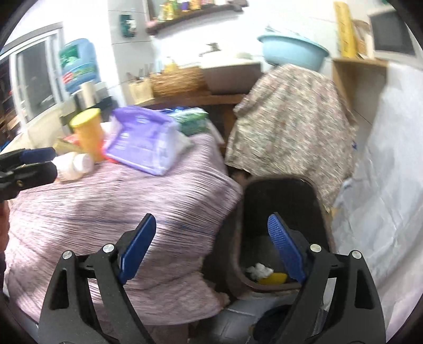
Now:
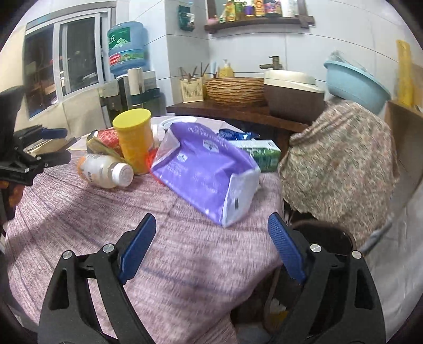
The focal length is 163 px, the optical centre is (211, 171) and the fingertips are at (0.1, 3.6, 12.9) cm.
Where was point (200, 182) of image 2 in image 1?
[139, 148]
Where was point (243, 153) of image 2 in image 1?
[163, 114]
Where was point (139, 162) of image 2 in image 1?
[96, 152]
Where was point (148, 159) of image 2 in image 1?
[101, 145]
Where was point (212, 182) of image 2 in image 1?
[147, 145]
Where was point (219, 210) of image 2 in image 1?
[153, 163]
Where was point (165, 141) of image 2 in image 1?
[111, 127]
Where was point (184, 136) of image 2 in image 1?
[124, 119]
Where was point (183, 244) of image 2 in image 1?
[129, 196]
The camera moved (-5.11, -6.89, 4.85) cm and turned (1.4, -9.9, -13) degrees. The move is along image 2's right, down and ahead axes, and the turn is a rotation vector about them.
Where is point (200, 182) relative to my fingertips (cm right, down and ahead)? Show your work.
Match in image 1: (139, 148)
Lens distortion: too large to triangulate
Estimated depth ≈ 21.8 cm
Right of the camera = (x - centre x) · depth / focal length = (200 - 211) · 21.8 / 163 = -1.5 cm
Down from the camera = (y - centre y) · depth / focal length = (182 - 171) · 21.8 / 163 = 1.5 cm
From the fingertips = (right, down, depth) - fingertips = (-1.5, 1.5, 21.8) - (0.1, 3.6, 12.9) = (-1.6, -2.1, 8.9) cm
Is that point where the fingertips would close? no
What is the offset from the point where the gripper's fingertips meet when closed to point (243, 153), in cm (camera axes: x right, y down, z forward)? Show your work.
Match in image 1: (163, 114)
Lens distortion: too large to triangulate
Estimated depth ≈ 18.8 cm
Right of the camera = (x - centre x) · depth / focal length = (243 - 211) · 18.8 / 163 = 3.7 cm
Down from the camera = (y - centre y) · depth / focal length = (153 - 171) · 18.8 / 163 = -2.1 cm
From the fingertips = (right, down, depth) - fingertips = (3.7, -2.1, 18.8) - (0.1, 3.6, 12.9) = (3.6, -5.7, 5.9) cm
Is that point where the fingertips would close? no
